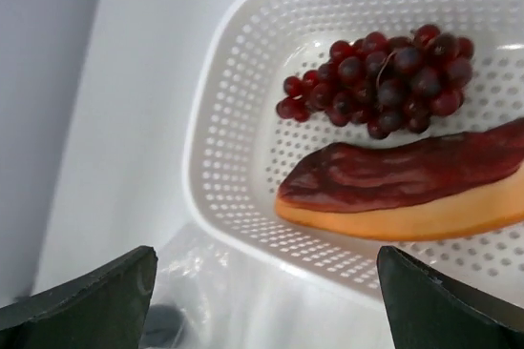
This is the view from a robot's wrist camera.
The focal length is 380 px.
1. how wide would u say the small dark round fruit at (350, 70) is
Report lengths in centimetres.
~2.0 cm
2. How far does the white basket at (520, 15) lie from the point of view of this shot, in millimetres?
~262 mm
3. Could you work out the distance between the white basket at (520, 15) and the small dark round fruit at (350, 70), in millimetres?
~122 mm
